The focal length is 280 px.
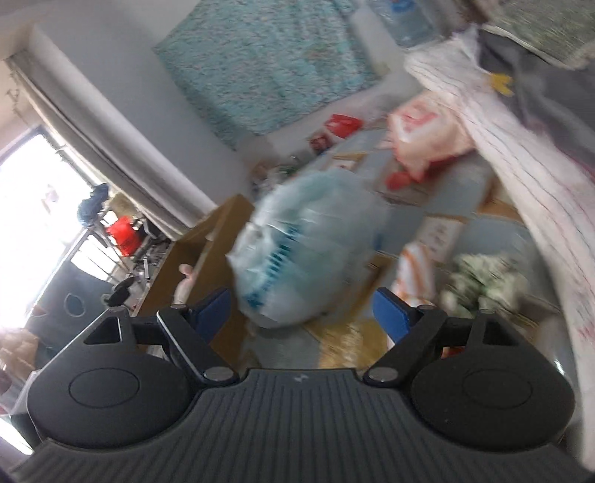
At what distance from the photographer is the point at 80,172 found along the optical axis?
7.607ft

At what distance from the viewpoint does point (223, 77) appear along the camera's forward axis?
5.435 ft

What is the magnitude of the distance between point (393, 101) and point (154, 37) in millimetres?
1909

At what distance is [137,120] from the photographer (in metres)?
1.44

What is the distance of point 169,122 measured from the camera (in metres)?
1.65

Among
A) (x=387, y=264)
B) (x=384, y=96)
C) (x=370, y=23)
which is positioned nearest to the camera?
(x=387, y=264)

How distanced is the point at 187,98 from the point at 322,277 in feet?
6.75

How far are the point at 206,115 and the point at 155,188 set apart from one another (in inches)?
27.13

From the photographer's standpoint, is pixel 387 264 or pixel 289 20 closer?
pixel 387 264

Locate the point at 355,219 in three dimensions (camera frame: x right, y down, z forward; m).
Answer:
(0.071, -0.027, 0.333)

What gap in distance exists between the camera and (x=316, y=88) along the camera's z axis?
1.65 metres

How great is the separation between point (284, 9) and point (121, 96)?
3.922 feet

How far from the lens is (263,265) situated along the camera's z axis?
0.34 metres

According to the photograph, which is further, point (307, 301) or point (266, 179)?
point (266, 179)

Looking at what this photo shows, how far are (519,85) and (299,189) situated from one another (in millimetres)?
377

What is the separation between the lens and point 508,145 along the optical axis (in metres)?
0.25

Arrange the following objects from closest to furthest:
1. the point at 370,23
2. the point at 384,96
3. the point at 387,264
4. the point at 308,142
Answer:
the point at 387,264
the point at 370,23
the point at 384,96
the point at 308,142

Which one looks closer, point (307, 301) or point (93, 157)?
point (307, 301)

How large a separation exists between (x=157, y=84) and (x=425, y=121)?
2.00 metres

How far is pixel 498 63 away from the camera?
314 mm

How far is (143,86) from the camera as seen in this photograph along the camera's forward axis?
1.52 meters

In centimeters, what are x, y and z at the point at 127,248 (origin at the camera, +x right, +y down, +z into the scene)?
(-145.0, 7.8, 205.2)

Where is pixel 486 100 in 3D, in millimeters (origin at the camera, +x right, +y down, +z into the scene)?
(276, -203, 297)
